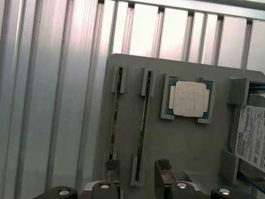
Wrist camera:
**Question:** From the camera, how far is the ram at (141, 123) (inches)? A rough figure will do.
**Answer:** 12 inches

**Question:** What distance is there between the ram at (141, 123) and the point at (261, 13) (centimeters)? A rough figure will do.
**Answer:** 22 centimeters

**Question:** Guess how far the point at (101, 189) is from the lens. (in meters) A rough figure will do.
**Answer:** 0.10 meters

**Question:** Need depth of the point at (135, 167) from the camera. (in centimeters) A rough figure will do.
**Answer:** 29 centimeters

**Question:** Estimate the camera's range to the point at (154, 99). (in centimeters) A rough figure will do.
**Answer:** 31 centimeters

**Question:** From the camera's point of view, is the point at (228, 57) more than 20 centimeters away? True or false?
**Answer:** true

